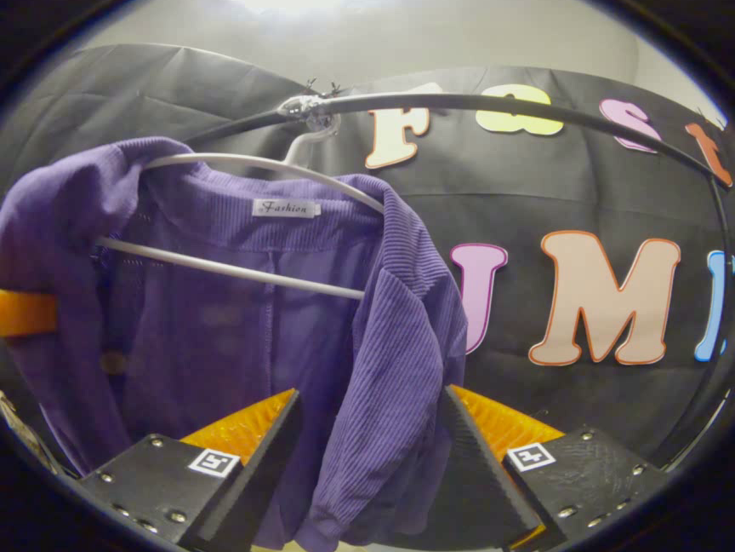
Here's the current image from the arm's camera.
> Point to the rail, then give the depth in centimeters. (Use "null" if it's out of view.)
(504, 103), 15.6 centimetres
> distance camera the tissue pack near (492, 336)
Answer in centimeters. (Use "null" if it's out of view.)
null
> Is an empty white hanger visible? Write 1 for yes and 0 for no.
0
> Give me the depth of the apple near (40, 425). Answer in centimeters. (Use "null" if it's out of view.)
null
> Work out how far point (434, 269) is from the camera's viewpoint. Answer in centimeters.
21.6 centimetres.
